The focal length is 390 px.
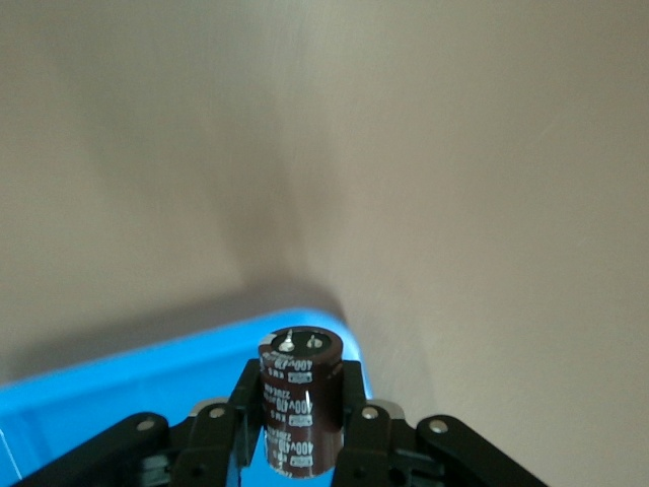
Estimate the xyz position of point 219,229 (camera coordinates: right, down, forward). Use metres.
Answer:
(-0.067, -0.011, 0.245)

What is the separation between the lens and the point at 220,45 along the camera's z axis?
0.750 feet

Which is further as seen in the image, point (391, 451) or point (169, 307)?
point (169, 307)

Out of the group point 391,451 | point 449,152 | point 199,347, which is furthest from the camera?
point 449,152

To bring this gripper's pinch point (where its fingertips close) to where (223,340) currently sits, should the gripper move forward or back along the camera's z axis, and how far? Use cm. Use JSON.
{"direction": "forward", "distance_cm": 5.6}

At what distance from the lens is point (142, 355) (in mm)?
221

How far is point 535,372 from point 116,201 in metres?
0.298

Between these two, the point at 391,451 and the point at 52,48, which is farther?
the point at 52,48

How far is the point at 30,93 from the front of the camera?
0.228 m

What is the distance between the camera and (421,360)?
0.264 meters

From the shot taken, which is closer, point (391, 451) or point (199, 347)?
point (391, 451)

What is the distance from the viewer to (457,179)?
247 millimetres

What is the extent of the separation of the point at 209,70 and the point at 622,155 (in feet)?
0.863

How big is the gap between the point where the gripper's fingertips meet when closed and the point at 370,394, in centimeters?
11.5

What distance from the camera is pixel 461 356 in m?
0.265

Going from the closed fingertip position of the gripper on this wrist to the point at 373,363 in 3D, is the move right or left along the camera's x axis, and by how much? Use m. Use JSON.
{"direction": "right", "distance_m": 0.041}

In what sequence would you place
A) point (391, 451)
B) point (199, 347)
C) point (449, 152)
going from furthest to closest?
point (449, 152)
point (199, 347)
point (391, 451)

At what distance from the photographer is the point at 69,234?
24.1 centimetres

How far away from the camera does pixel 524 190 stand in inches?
9.83

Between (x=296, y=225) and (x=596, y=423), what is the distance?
25.5cm

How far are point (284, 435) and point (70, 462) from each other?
66 millimetres

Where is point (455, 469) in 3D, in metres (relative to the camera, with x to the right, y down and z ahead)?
(0.032, 0.054, 0.096)

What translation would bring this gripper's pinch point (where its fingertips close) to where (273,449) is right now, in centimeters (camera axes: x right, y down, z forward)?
(-0.9, 1.1, -2.3)

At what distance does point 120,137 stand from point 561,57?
0.892 feet

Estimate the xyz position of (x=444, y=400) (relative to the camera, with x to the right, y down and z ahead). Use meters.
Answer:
(0.081, 0.105, 0.270)

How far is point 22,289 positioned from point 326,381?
0.724 feet

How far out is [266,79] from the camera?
233 millimetres
